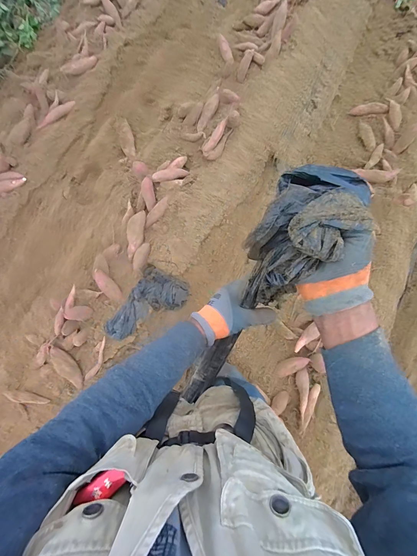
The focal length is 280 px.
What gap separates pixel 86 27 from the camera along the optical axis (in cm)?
183.5

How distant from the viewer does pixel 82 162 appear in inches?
69.99

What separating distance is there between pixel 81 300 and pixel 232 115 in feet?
4.430

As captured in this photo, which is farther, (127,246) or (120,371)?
(127,246)

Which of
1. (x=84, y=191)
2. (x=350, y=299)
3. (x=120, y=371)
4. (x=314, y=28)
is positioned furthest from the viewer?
(x=314, y=28)

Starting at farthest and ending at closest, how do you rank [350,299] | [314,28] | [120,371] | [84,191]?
[314,28]
[84,191]
[120,371]
[350,299]

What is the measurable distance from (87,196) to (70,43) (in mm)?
1021

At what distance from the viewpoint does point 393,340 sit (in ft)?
5.216

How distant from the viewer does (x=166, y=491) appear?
0.785 feet

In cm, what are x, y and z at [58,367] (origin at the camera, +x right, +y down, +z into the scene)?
(-76.7, 45.6, 141.2)

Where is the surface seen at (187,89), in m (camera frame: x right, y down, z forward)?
(-0.147, -1.327, 1.956)

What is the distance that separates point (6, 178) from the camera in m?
1.653

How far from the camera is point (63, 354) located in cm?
145.8

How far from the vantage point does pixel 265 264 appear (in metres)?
0.372

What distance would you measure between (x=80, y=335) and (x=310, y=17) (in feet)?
8.473

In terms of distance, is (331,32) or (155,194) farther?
(331,32)

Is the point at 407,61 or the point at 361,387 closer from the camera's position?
the point at 361,387

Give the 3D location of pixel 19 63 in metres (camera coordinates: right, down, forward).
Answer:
(-1.390, -1.573, 2.035)

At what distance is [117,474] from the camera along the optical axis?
0.285 m

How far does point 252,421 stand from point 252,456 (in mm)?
154

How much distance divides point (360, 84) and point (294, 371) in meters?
2.131

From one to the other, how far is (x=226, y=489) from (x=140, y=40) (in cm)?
254.7

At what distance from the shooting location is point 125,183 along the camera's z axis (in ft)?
5.577
